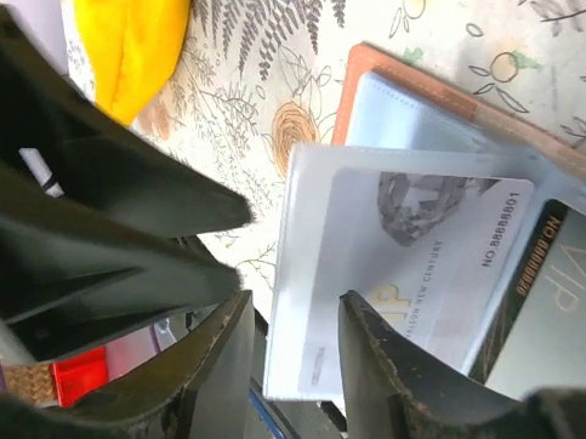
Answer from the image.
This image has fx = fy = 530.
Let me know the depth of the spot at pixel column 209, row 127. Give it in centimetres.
31.5 cm
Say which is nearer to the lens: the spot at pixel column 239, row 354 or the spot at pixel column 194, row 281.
the spot at pixel column 239, row 354
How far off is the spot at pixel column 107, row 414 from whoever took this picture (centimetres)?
6.5 cm
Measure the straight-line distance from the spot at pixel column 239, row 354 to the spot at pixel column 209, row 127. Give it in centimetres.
21.9 cm
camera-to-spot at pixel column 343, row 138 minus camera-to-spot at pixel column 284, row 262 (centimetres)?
5.9 cm
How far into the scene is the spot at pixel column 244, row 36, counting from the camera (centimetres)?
25.7 cm
